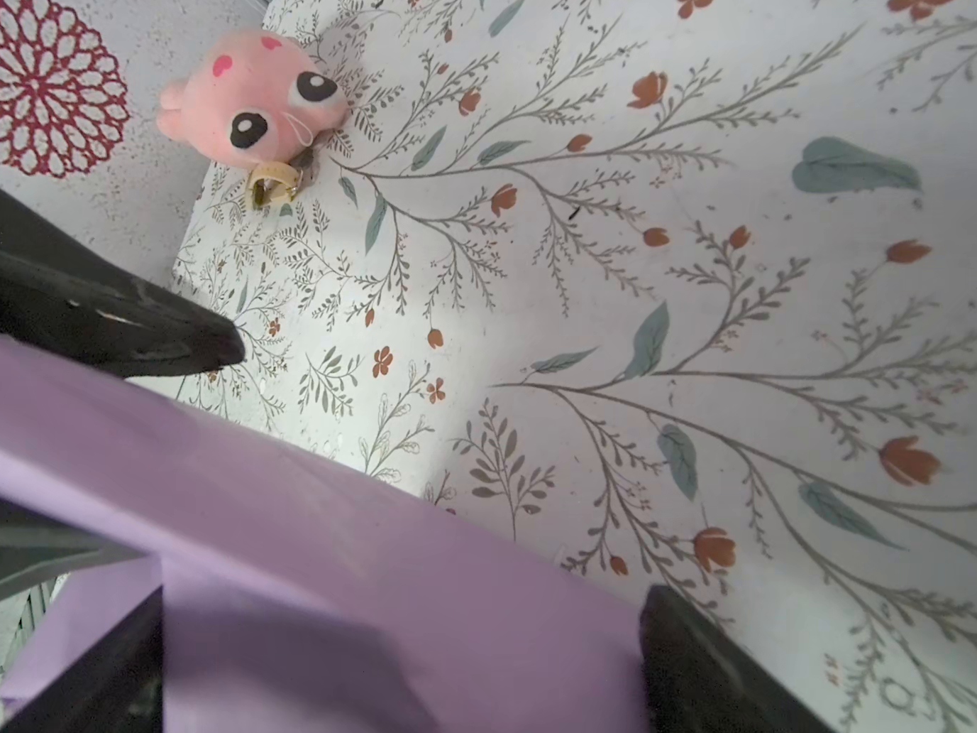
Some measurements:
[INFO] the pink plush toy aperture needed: 4 inches
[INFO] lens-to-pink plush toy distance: 13 inches
